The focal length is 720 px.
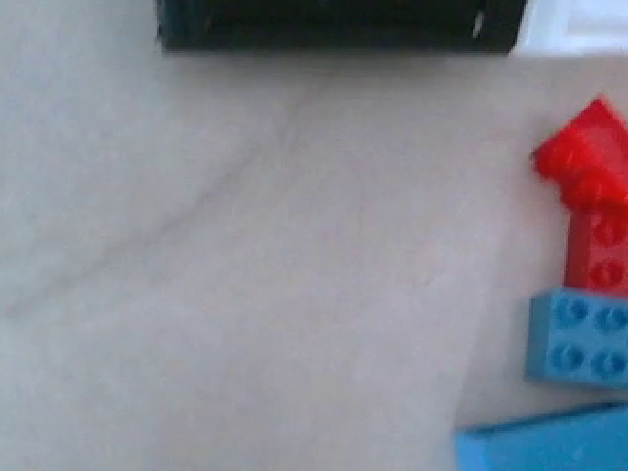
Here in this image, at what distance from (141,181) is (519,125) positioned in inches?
5.63

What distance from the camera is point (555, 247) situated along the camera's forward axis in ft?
0.878

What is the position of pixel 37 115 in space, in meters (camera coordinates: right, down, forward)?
(-0.093, -0.040, 0.257)

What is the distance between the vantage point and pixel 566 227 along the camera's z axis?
0.270 m

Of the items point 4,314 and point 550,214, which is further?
point 550,214

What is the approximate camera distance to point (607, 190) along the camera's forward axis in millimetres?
248

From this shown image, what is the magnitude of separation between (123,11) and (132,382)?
0.131m

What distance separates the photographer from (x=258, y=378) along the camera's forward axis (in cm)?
24.5

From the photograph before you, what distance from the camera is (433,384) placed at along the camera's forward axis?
0.825 feet

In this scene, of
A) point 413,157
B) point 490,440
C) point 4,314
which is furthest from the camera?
point 413,157

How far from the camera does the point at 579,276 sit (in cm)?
25.4

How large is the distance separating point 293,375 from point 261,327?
0.064ft

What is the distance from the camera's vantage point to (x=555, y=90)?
282 mm

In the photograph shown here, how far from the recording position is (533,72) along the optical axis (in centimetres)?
28.2

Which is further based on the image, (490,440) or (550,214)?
(550,214)

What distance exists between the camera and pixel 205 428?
0.240 meters

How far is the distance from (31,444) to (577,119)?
21.2 cm

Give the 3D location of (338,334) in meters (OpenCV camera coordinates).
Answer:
(0.009, 0.035, 0.252)

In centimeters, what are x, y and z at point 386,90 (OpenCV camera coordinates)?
(2.8, -5.5, 27.3)

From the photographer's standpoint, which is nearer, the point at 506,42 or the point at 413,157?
the point at 506,42

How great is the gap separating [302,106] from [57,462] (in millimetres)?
147

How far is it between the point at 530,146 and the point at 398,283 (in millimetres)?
77

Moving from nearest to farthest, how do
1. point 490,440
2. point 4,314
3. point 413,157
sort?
point 490,440
point 4,314
point 413,157
